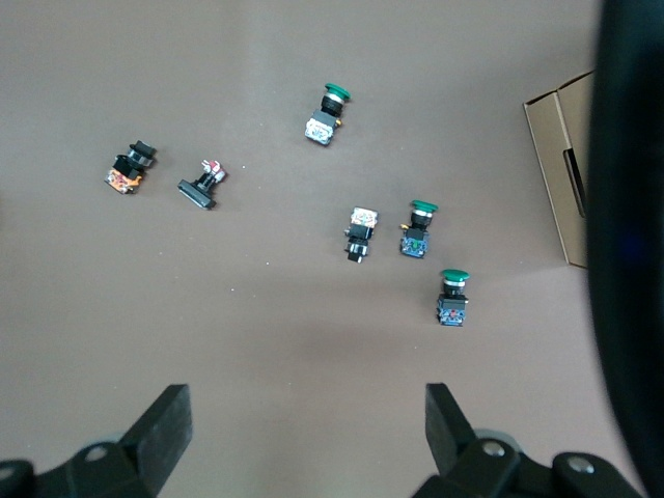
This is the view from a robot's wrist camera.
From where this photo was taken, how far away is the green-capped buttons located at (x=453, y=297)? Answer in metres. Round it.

approx. 0.59m

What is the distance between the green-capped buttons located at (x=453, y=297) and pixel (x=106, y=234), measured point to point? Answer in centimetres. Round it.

approx. 53cm

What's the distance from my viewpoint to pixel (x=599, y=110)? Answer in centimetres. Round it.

approx. 24cm

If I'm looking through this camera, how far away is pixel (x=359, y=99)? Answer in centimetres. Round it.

approx. 58cm

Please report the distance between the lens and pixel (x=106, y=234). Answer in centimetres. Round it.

approx. 61cm

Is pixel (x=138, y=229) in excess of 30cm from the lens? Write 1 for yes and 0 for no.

1

